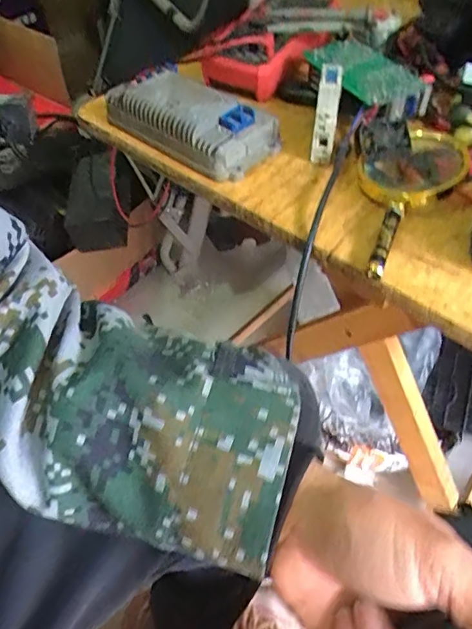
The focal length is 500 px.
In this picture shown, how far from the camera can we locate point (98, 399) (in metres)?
0.27

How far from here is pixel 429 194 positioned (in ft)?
1.35

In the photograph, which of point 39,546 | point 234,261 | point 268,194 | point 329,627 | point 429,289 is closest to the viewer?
point 329,627

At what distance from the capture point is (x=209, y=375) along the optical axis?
0.922 ft

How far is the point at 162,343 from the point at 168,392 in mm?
59

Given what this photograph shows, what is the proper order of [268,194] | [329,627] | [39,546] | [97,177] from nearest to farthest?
[329,627], [39,546], [268,194], [97,177]

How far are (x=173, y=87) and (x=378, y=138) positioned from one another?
0.19 metres

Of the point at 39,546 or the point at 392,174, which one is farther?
the point at 392,174

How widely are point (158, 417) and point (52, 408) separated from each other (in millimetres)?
60

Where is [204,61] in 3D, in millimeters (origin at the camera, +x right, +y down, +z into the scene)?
(-34, -270, 535)

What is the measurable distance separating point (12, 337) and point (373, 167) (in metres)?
0.33

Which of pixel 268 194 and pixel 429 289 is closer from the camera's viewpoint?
pixel 429 289

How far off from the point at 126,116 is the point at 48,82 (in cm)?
62.7

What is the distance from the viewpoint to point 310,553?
23.9 cm

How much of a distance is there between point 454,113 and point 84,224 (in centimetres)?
62.9

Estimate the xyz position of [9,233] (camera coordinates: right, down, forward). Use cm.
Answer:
(-13.4, -4.8, 29.9)

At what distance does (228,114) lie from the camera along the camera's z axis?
0.45m

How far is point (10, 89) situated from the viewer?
1002mm

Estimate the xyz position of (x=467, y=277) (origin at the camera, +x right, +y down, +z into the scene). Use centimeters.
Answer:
(17.5, -2.8, 37.9)

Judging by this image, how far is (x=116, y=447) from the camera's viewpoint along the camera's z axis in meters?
0.27

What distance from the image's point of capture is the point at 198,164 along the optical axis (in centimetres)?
44.3

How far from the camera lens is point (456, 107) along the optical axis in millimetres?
496

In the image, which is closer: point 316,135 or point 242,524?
point 242,524
